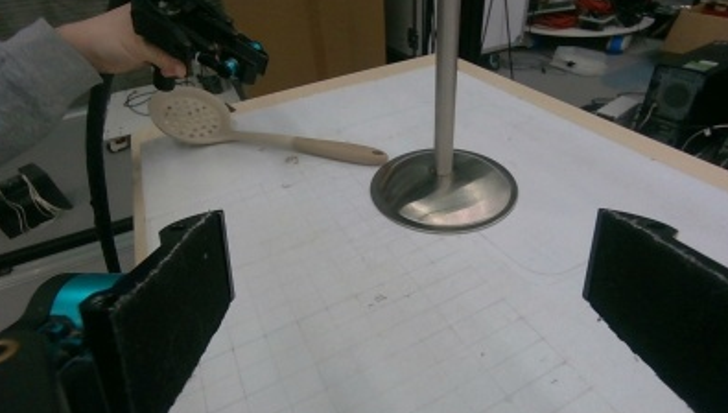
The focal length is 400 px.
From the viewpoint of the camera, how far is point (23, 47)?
1.243 ft

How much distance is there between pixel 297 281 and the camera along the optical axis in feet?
1.06

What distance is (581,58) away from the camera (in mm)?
2677

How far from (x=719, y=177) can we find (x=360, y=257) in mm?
371

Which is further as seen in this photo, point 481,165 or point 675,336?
point 481,165

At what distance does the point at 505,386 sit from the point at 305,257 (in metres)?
0.18

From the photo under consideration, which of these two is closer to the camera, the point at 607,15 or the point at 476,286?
the point at 476,286

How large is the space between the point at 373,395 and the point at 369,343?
3.6 centimetres

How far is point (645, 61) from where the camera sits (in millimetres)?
2633

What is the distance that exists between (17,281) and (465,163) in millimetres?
1530

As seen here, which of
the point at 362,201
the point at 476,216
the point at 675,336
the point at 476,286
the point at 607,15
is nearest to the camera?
the point at 675,336

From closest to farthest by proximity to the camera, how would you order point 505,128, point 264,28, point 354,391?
point 354,391, point 505,128, point 264,28

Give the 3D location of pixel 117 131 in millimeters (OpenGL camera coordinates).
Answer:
(-1329, 402, -2150)

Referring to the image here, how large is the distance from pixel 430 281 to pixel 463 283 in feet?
0.08

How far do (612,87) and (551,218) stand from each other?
249.2cm

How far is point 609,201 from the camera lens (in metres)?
0.37

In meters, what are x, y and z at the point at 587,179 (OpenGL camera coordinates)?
(0.225, 0.027, -0.402)

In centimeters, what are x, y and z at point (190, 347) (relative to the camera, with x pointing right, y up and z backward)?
(-3.2, -2.6, -7.4)

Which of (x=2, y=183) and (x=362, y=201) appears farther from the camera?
(x=2, y=183)

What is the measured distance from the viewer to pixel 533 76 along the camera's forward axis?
102.06 inches

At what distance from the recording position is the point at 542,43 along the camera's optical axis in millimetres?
3061

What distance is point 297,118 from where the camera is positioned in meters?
0.57

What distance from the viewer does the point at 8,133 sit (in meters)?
0.38
